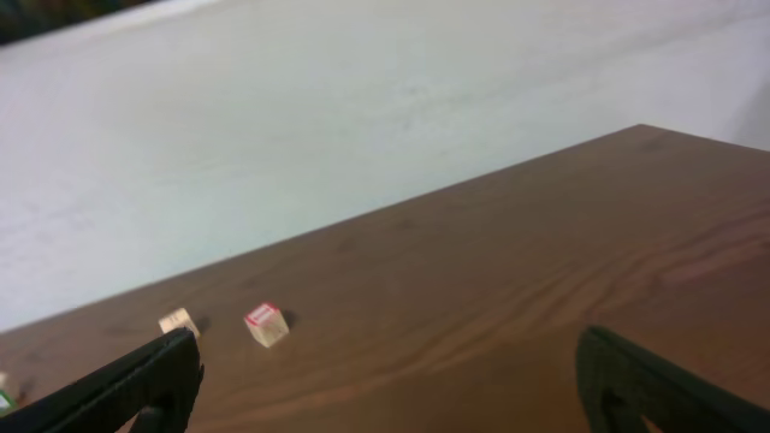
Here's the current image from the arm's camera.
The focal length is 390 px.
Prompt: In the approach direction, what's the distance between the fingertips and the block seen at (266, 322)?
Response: That'd be 247 mm.

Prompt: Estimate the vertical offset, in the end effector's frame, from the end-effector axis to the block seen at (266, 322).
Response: Go 197 mm down.

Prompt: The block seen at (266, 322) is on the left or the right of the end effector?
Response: Left, I think.

